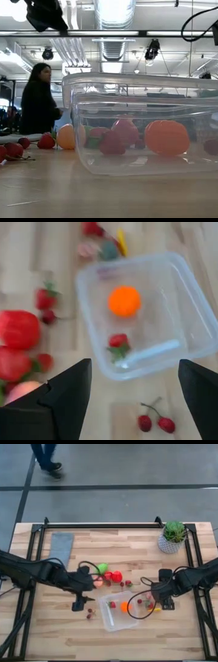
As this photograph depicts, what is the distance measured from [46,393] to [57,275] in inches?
12.84

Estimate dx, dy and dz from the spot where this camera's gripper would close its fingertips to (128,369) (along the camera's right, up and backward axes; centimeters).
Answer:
(1.5, -3.9, -18.9)

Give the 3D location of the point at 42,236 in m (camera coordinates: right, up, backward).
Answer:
(-0.131, 0.187, -0.396)

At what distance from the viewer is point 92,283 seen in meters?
0.357

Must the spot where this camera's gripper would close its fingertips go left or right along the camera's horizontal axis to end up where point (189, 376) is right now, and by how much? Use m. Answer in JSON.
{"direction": "right", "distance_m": 0.023}

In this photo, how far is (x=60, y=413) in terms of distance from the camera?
0.064m

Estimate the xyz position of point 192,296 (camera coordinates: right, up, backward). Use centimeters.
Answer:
(12.6, 5.2, -28.8)

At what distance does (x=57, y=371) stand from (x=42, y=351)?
4.0cm

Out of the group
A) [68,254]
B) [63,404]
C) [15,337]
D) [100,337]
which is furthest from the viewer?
[68,254]

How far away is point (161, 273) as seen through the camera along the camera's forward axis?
1.214ft

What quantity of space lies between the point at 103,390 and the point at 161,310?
16.8 centimetres

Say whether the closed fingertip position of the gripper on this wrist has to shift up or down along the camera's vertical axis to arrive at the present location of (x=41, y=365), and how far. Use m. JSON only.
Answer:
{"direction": "down", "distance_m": 0.029}

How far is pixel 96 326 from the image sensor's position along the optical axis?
32.5cm

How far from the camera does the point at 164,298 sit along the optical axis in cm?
34.9

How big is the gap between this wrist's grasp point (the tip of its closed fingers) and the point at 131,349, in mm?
203

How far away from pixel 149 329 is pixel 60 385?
0.267 meters

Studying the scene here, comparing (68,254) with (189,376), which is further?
(68,254)

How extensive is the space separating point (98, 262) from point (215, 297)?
228mm

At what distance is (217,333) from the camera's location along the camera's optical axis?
253 mm

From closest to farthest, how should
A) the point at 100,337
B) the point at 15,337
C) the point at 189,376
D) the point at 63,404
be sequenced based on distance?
1. the point at 63,404
2. the point at 189,376
3. the point at 15,337
4. the point at 100,337

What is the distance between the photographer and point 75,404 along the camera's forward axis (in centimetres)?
7.8

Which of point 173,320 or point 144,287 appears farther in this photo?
point 144,287

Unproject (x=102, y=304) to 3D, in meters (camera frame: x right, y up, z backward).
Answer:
(-0.011, 0.046, -0.341)

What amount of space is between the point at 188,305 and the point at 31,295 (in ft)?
0.901

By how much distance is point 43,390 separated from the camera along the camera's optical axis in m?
0.070

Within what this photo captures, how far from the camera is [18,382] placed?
0.268 meters

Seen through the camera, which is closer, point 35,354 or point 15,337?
point 15,337
